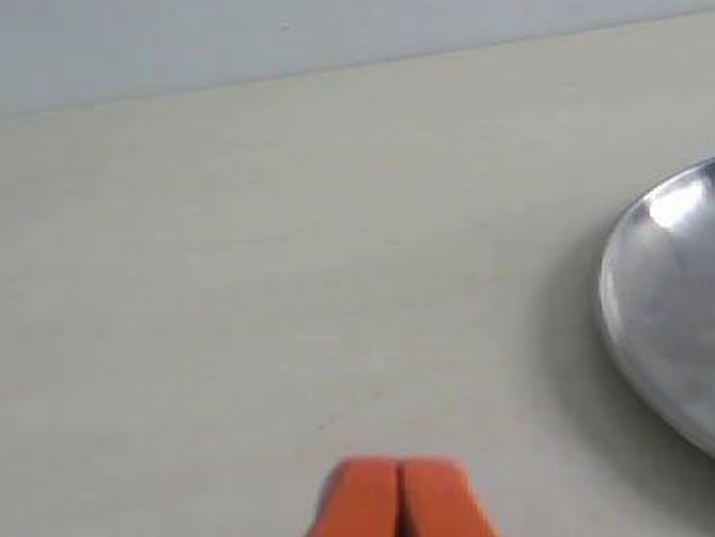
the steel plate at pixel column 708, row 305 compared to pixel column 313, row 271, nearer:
the steel plate at pixel column 708, row 305
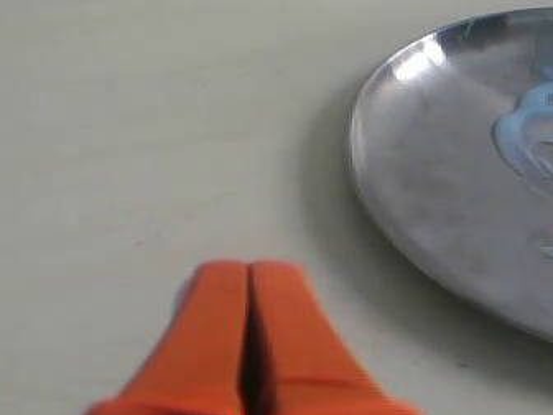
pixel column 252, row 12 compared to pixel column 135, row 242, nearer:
pixel column 135, row 242
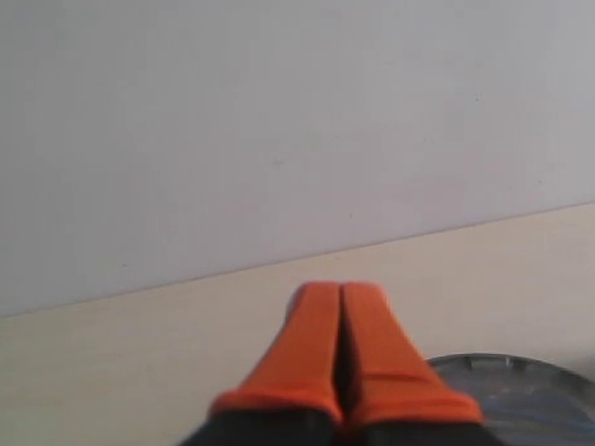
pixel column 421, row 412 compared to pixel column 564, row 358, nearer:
pixel column 421, row 412
